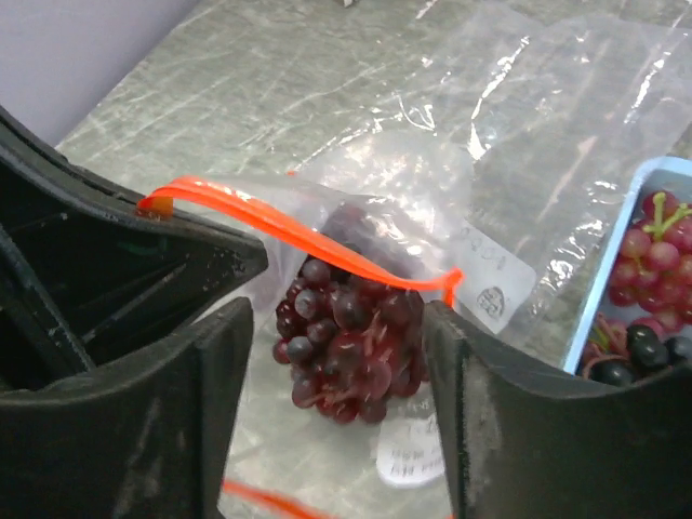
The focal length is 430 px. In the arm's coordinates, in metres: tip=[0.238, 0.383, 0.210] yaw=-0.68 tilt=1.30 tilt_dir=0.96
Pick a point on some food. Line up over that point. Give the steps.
Food: at (349, 343)
Going straight down, the gripper lands at: (392, 358)
Offset right in the picture ≈ -0.023 m
Offset up in the picture ≈ 0.008 m
Picture right, in the arm's axes = (cos(yaw), sin(yaw)) = (cos(-0.68), sin(-0.68)) = (0.778, -0.629)
Picture up, in the arm's axes = (-sin(yaw), cos(yaw)) = (0.629, 0.778)
Move = offset right × picture right + offset up × picture up = -0.023 × (0.778, -0.629) + 0.008 × (0.629, 0.778) = (-0.013, 0.021) m
Target = tip + move = (0.238, 0.383) + (-0.013, 0.021) = (0.225, 0.404) m
Distance to move = √((-0.013)² + 0.021²) = 0.025 m
Lined up already (within 0.02 m)? 0.025 ≥ 0.02, so no
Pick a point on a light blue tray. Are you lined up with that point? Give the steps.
Light blue tray: at (668, 173)
Going straight down, the gripper lands at: (392, 358)
Offset right in the picture ≈ 0.175 m
Offset up in the picture ≈ 0.107 m
Picture right, in the arm's axes = (cos(yaw), sin(yaw)) = (cos(-0.68), sin(-0.68)) = (0.778, -0.629)
Picture up, in the arm's axes = (-sin(yaw), cos(yaw)) = (0.629, 0.778)
Move = offset right × picture right + offset up × picture up = 0.175 × (0.778, -0.629) + 0.107 × (0.629, 0.778) = (0.203, -0.027) m
Target = tip + move = (0.238, 0.383) + (0.203, -0.027) = (0.441, 0.356) m
Distance to move = √(0.203² + (-0.027)²) = 0.205 m
Lined up (within 0.02 m)? 0.205 ≥ 0.02, so no
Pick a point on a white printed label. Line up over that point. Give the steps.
White printed label: at (498, 283)
Going straight down, the gripper lands at: (392, 358)
Offset right in the picture ≈ 0.073 m
Offset up in the picture ≈ 0.068 m
Picture right, in the arm's axes = (cos(yaw), sin(yaw)) = (cos(-0.68), sin(-0.68)) = (0.778, -0.629)
Picture up, in the arm's axes = (-sin(yaw), cos(yaw)) = (0.629, 0.778)
Move = offset right × picture right + offset up × picture up = 0.073 × (0.778, -0.629) + 0.068 × (0.629, 0.778) = (0.100, 0.007) m
Target = tip + move = (0.238, 0.383) + (0.100, 0.007) = (0.338, 0.390) m
Distance to move = √(0.100² + 0.007²) = 0.100 m
Lined up already (within 0.02 m)? 0.100 ≥ 0.02, so no
